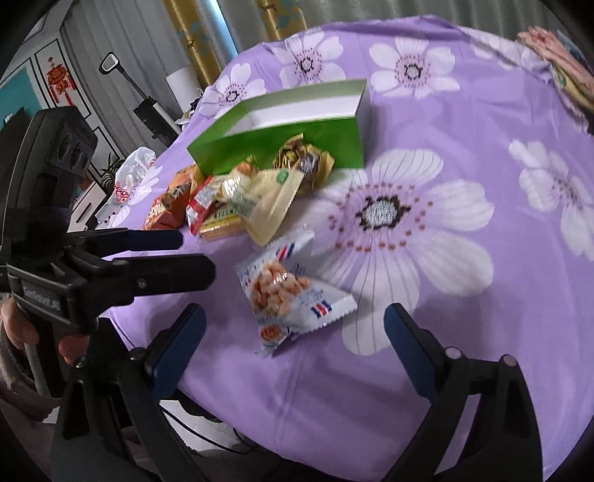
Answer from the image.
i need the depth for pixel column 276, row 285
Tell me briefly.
It's about 5.3 inches away.
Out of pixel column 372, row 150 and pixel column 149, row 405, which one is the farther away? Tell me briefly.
The more distant is pixel column 372, row 150.
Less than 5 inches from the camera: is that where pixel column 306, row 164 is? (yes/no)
No
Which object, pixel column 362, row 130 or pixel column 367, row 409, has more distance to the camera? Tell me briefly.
pixel column 362, row 130
